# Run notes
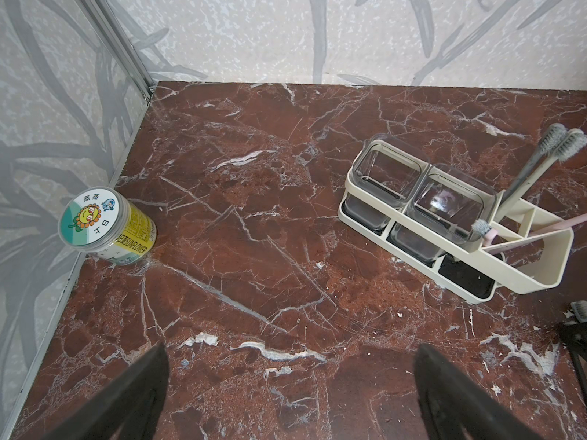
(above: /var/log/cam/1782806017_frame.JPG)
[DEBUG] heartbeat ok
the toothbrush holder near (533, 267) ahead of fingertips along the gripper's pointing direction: 0.16 m
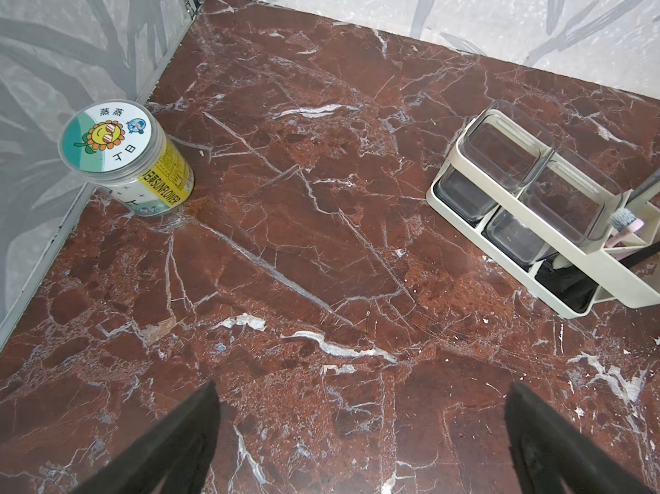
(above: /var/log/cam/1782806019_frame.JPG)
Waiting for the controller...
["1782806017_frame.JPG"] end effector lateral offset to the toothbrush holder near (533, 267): right by 0.27 m
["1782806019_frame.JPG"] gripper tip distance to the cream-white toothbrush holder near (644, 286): 0.28 m
